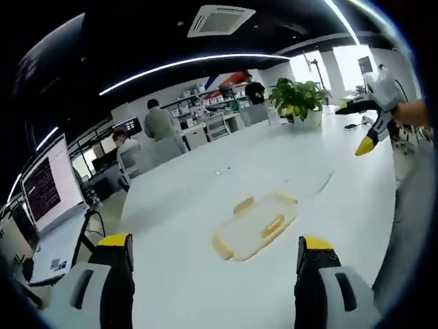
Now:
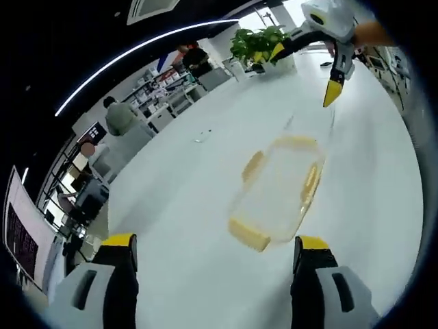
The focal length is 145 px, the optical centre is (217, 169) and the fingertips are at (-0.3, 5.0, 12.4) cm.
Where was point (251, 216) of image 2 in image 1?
[228, 237]
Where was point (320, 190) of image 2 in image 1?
[282, 235]
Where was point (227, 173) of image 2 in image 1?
[226, 205]
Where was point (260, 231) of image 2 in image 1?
[229, 247]
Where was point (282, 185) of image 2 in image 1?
[256, 224]
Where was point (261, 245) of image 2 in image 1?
[226, 255]
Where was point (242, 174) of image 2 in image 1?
[234, 208]
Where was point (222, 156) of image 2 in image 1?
[229, 191]
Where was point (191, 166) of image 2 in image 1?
[205, 191]
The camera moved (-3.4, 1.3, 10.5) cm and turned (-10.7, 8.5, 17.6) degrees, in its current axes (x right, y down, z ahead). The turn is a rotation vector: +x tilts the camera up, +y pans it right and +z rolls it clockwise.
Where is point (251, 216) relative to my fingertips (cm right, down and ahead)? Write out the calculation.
In image 1: (228, 237)
Lens distortion: too large to triangulate
Depth by eye ≈ 19.7 cm
Right of the camera ≈ 5.0 cm
Down from the camera ≈ 6.8 cm
Offset = (right, down, depth) − fingertips = (5.0, 6.8, 19.7) − (-0.3, 5.0, 12.4) = (5.3, 1.8, 7.3) cm
Between the fingers? no
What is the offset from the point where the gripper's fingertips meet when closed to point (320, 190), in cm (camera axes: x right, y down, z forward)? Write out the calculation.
In image 1: (282, 235)
Lens distortion: too large to triangulate
Depth by eye ≈ 16.4 cm
Right of the camera ≈ 14.6 cm
Down from the camera ≈ 2.9 cm
Offset = (right, down, depth) − fingertips = (14.6, 2.9, 16.4) − (-0.3, 5.0, 12.4) = (14.9, -2.1, 4.0) cm
Between the fingers? no
